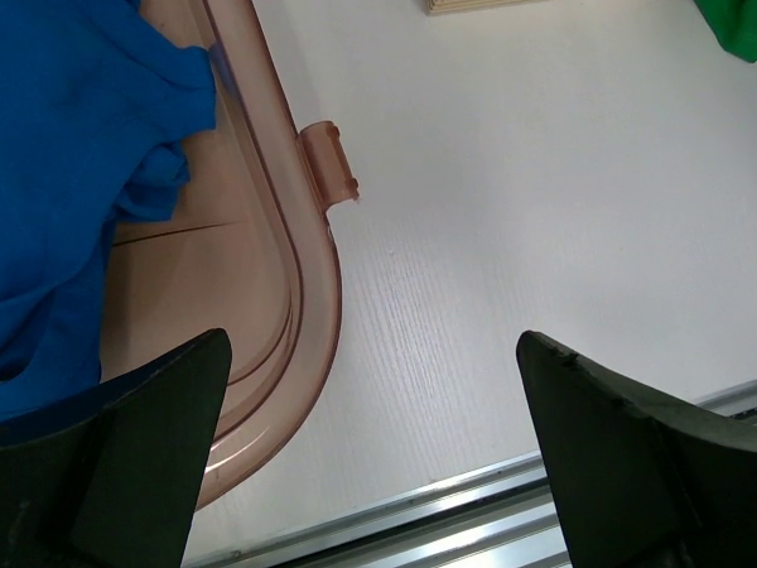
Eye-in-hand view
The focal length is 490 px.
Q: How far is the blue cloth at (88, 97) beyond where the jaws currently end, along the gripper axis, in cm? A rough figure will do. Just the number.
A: 15
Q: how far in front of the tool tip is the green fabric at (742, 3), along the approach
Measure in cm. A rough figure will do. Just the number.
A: 31
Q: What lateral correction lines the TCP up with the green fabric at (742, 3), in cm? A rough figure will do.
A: right: 27
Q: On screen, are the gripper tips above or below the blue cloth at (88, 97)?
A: below
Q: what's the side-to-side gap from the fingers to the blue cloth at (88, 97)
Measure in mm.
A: left: 154
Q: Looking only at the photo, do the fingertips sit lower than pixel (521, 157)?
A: yes
